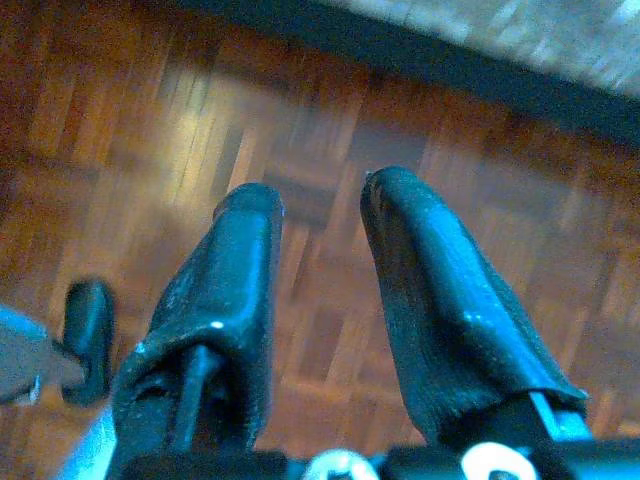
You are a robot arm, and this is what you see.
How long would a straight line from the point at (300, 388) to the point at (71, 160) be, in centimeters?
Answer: Roughly 55.4 cm in a straight line.
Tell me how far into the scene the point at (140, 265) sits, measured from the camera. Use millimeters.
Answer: It's roughly 679 mm from the lens.
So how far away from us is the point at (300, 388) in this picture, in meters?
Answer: 0.711 m, roughly.
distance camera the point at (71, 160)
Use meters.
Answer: 0.672 m, roughly.
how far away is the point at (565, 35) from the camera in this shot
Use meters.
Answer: It's about 0.469 m away.
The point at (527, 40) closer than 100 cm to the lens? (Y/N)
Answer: Y
